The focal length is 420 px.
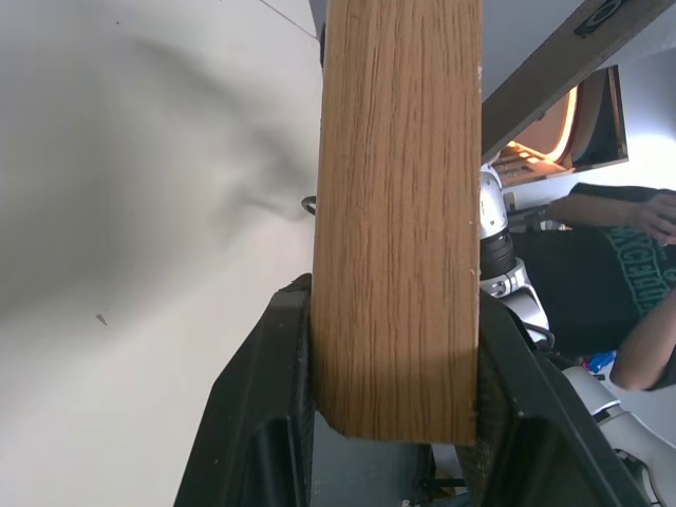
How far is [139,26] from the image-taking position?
239 millimetres

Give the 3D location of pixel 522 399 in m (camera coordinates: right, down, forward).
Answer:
(0.026, 0.021, 0.058)

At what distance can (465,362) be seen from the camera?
69mm

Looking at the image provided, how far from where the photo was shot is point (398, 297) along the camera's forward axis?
7.0 centimetres

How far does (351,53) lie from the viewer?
0.254 feet

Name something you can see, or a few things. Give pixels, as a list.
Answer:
- dark sleeve [615, 192]

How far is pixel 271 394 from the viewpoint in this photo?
0.197 ft

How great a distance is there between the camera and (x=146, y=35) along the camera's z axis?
24.3 centimetres

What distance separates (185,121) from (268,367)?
0.797 feet

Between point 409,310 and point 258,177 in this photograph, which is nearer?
point 409,310

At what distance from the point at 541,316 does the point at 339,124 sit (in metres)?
0.364

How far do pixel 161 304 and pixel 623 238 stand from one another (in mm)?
1007

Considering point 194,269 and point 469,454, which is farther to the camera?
point 194,269

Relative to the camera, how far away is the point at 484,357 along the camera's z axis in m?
0.067

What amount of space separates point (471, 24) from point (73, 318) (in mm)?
180

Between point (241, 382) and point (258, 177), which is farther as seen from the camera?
point (258, 177)

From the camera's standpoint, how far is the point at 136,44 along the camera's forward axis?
234mm

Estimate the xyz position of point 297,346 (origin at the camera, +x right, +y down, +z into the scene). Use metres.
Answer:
(-0.007, 0.015, 0.068)
